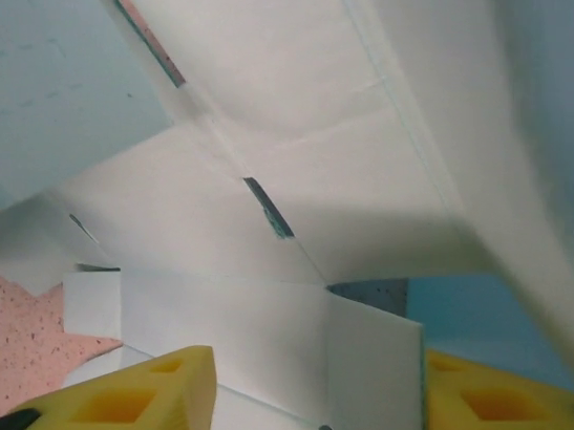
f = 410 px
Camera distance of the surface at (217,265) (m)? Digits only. 0.152
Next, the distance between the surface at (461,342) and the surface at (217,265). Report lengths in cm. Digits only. 9.0
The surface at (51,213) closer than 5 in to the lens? no
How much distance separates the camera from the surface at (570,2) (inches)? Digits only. 5.8
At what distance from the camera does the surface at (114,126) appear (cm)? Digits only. 7.9
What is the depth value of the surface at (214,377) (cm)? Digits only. 9.4
